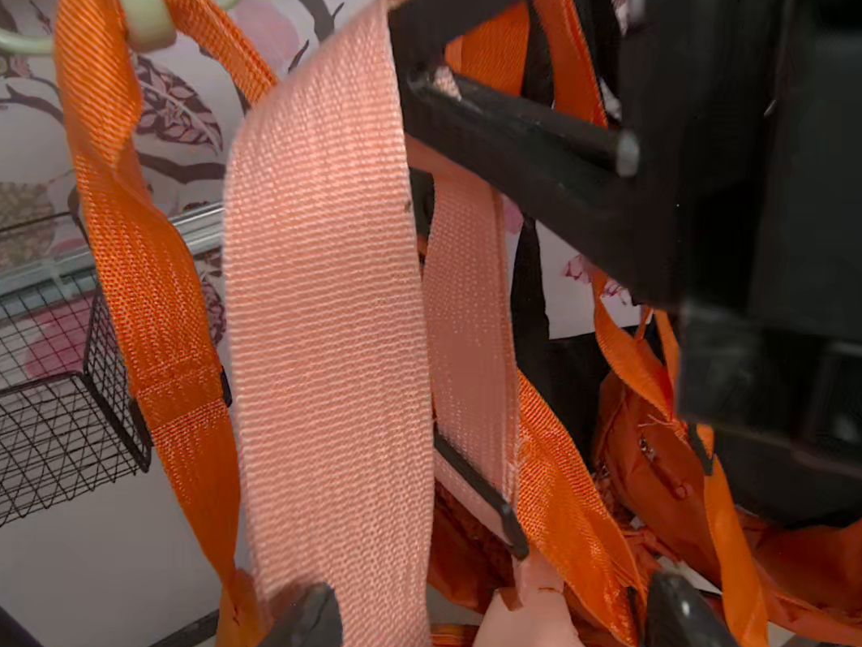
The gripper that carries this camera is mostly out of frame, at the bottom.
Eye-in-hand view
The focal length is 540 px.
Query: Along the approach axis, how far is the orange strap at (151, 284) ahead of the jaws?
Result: 7.2 centimeters
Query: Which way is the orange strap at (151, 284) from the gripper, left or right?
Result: Left
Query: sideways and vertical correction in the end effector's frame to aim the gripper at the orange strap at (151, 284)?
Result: 9.0 centimeters left, 2.7 centimeters up
